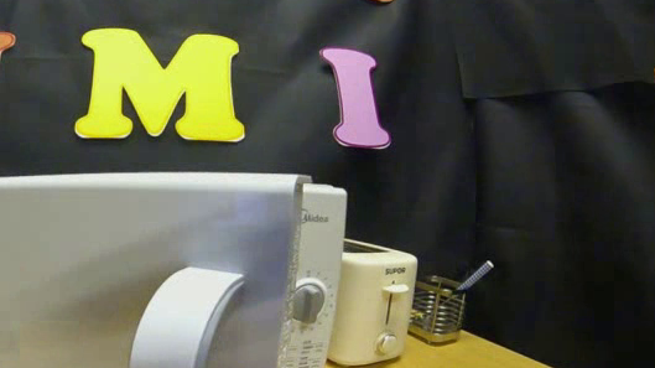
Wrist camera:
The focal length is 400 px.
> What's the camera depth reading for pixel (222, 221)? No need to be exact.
120mm.
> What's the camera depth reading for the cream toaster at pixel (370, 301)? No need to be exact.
468mm.
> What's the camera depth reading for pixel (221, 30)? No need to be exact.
842mm.
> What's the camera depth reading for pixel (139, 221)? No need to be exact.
120mm.
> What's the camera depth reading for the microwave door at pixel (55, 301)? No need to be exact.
121mm.
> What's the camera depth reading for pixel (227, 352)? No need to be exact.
118mm.
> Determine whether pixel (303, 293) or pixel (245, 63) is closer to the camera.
Pixel (303, 293).
